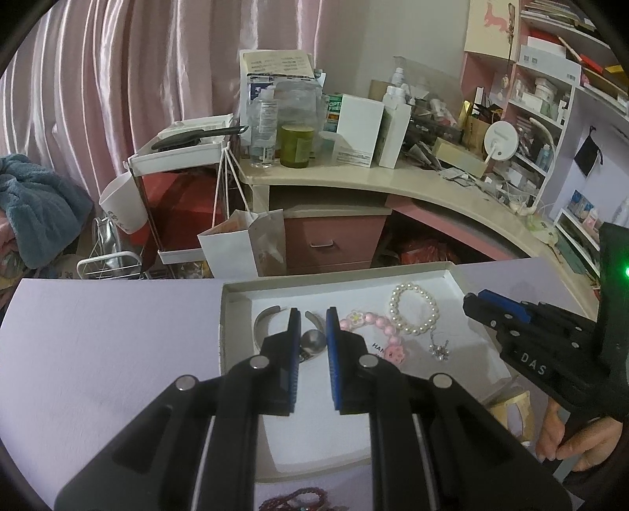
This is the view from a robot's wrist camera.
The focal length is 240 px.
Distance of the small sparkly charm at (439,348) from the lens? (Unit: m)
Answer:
0.228 m
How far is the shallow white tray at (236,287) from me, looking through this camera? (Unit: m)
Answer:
0.239 m
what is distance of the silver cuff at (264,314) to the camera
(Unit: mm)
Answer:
236 mm
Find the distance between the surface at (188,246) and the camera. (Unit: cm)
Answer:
53.1 cm
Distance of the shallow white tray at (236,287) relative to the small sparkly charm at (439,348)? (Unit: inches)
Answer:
9.1 in
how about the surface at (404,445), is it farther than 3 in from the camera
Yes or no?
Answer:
no
